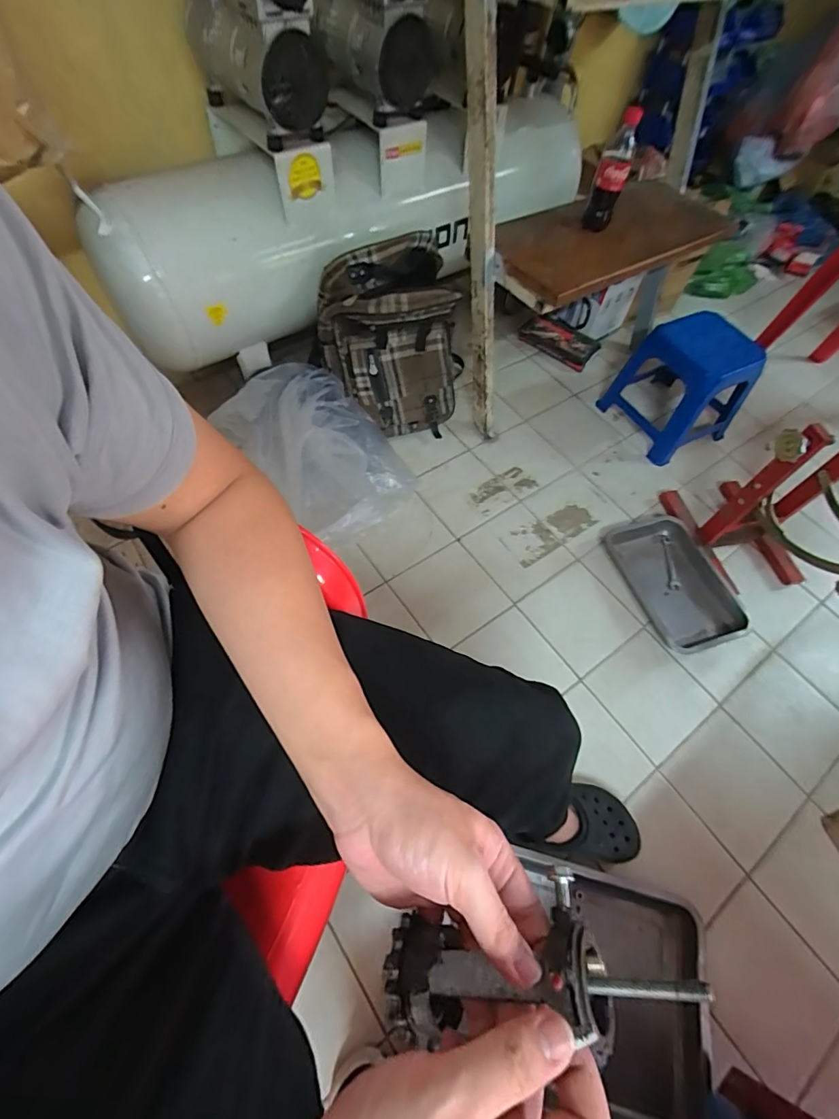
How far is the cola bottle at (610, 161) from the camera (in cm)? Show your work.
Edge pixels: (635, 104), (593, 231)
Physical size: about 26.1 cm
Size in the image = sqrt((635 - 593)^2 + (231 - 104)^2) = 134 px
Focal length: about 470 px
Distance = focal length * physical size / size in the image = 470 * 26.1 / 134 = 91.5 cm
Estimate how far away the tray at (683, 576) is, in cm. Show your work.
Edge pixels: (637, 519), (714, 645)
Physical size: about 32.5 cm
Size in the image = sqrt((714 - 637)^2 + (645 - 519)^2) = 148 px
Distance = focal length * physical size / size in the image = 470 * 32.5 / 148 = 103.2 cm
